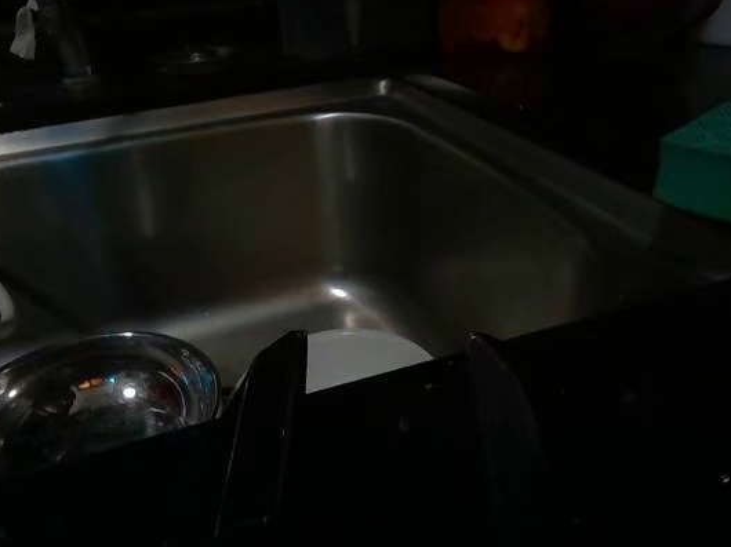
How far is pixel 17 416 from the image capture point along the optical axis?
349 millimetres

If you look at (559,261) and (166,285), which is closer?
(559,261)

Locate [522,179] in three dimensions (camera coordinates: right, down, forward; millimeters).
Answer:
(87, -52, 308)

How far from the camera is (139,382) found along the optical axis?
1.220ft

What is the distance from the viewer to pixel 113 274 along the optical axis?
44.4 centimetres

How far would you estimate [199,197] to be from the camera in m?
0.444

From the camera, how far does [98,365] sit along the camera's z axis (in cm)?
37.5

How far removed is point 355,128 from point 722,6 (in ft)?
0.959

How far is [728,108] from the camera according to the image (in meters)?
0.212

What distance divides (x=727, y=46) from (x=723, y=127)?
295mm

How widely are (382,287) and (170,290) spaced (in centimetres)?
18.2

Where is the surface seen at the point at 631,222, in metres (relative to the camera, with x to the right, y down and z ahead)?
(0.118, -0.023, 0.247)

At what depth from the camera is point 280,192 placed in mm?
463

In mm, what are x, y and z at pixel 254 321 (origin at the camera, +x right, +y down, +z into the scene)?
(-97, 42, 478)

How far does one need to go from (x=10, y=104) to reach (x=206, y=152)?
15.9cm

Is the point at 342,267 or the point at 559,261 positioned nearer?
the point at 559,261

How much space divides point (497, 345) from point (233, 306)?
40.6cm

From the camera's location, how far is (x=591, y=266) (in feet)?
0.853

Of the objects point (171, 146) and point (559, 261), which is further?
point (171, 146)

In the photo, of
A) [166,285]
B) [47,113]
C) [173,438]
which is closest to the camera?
[173,438]

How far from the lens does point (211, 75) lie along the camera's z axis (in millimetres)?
451

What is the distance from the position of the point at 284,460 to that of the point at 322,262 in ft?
1.404

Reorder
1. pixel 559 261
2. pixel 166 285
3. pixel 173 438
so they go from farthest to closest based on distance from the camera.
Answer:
pixel 166 285, pixel 559 261, pixel 173 438
